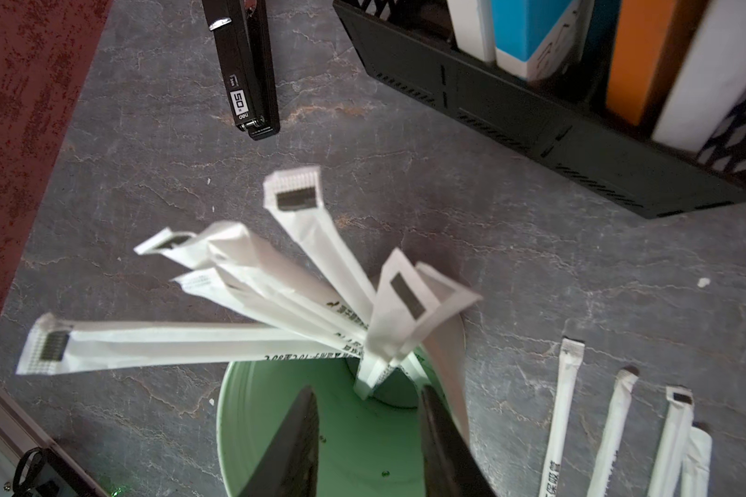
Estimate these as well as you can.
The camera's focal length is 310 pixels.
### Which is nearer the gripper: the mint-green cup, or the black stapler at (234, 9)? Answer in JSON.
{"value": "mint-green cup"}

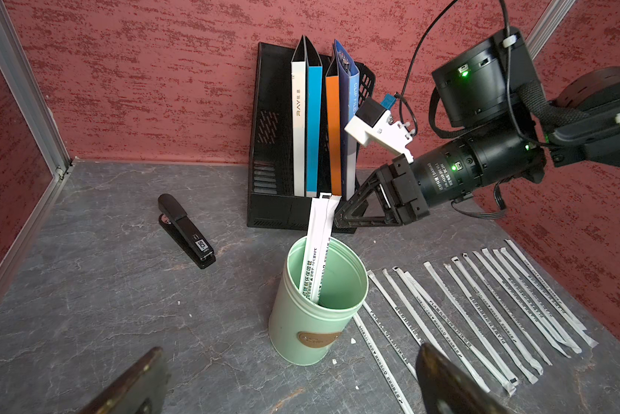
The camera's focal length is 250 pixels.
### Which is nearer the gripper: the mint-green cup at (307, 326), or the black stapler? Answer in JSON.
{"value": "mint-green cup"}

